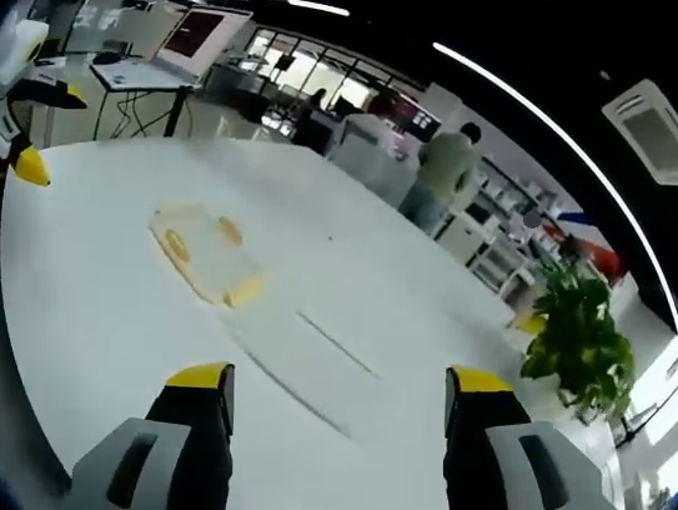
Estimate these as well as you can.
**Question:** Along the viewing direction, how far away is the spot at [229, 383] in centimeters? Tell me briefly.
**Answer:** Around 9.0 cm.

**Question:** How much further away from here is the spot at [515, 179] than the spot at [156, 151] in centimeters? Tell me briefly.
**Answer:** Estimated 420.6 cm.

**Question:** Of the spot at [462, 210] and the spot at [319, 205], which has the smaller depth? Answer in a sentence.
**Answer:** The nearer one is the spot at [319, 205].

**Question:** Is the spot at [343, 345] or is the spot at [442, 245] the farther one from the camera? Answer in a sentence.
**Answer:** The farther one is the spot at [442, 245].

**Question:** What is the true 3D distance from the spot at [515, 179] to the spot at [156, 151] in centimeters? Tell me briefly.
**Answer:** Best guess: 615.0 cm.

